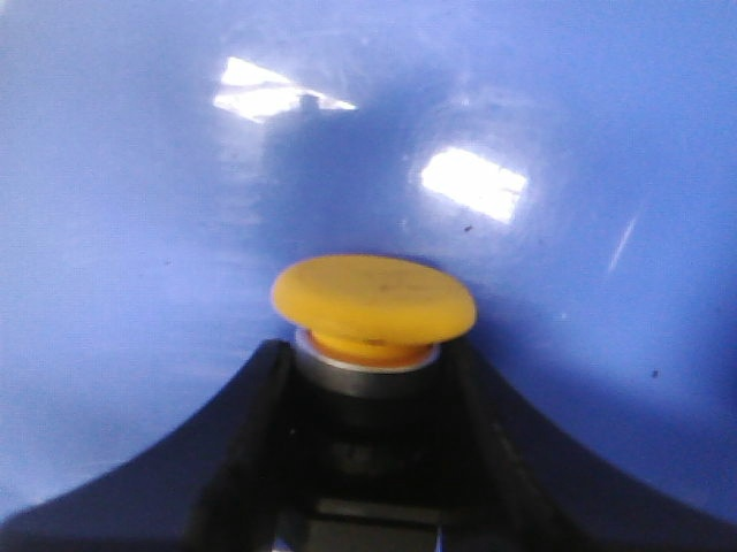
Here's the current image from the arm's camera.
Q: I'd like the distance from the camera to the spot at pixel <531, 46>. In inches, please. Answer in a sentence.
A: From where the picture was taken, the spot at pixel <531, 46> is about 4.7 inches away.
Q: For this image, is the spot at pixel <457, 464> less than 1.9 inches away from the camera? Yes or no?
A: no
Q: Estimate depth: the spot at pixel <547, 391>. In inches, please. Answer in a sentence.
A: The spot at pixel <547, 391> sits 5.2 inches from the camera.
Q: What's the z-distance of the spot at pixel <579, 44> from the camera in inches? Answer in a sentence.
A: The camera sees the spot at pixel <579, 44> at a depth of 4.7 inches.
Q: I want to know how far the spot at pixel <42, 67> is from the camera. In inches, please. Answer in a sentence.
A: Looking through the camera, the spot at pixel <42, 67> is about 4.8 inches away.
Q: So is the spot at pixel <82, 38> further from the camera than 8 inches, would you say? Yes or no?
A: no
Q: More than 8.8 inches between the camera and the spot at pixel <191, 224>? Yes or no?
A: no
